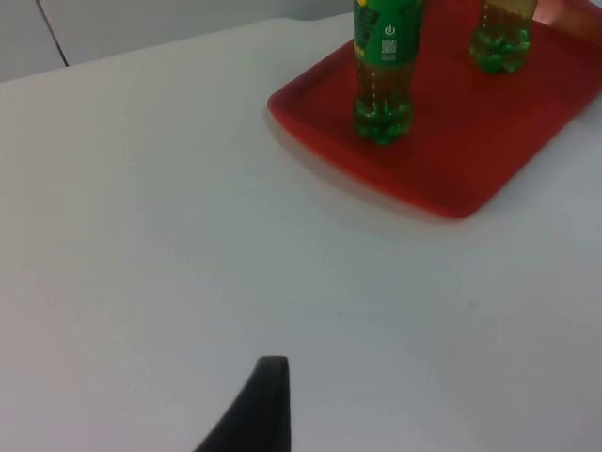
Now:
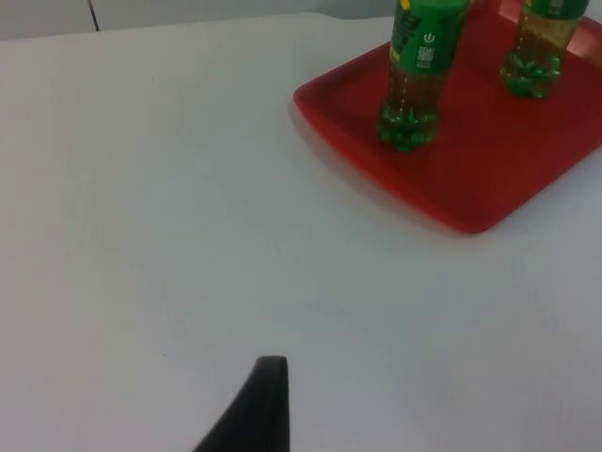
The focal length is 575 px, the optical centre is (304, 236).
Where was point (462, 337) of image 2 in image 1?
[462, 324]
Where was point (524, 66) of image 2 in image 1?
[493, 43]
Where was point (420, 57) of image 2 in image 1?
[384, 50]
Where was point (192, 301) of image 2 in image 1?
[189, 324]
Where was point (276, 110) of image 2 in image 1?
[251, 121]
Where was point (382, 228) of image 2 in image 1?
[370, 225]
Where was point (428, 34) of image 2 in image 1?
[388, 26]
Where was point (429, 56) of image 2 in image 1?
[393, 48]
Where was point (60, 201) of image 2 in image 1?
[48, 241]
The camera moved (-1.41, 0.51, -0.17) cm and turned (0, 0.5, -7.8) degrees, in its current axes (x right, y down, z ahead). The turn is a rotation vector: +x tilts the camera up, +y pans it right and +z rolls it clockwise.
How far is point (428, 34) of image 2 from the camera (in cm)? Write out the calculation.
Same point in image 1: (388, 26)
Lens distortion: small
With the camera's turn undone = (388, 26) rotated by (0, -0.5, 7.8) degrees = (411, 39)
Shift in x = 411 - 428 = -17 px
Pixels from centre = 411 - 304 = 107 px
Depth = (focal length * move right - pixels from centre * move ahead) / shift = (575 * (-1.41) - 107 * (-0.17)) / (-17) = (-810.75 - (-18.19)) / (-17) = -792.56 / (-17) = 46.6 cm
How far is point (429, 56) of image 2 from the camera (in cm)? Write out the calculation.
Same point in image 1: (393, 48)
Lens distortion: small
With the camera's turn undone = (393, 48) rotated by (0, -0.5, 7.8) degrees = (413, 62)
Shift in x = 413 - 429 = -16 px
Pixels from centre = 413 - 304 = 109 px
Depth = (focal length * move right - pixels from centre * move ahead) / shift = (575 * (-1.41) - 109 * (-0.17)) / (-16) = (-810.75 - (-18.53)) / (-16) = -792.22 / (-16) = 49.5 cm
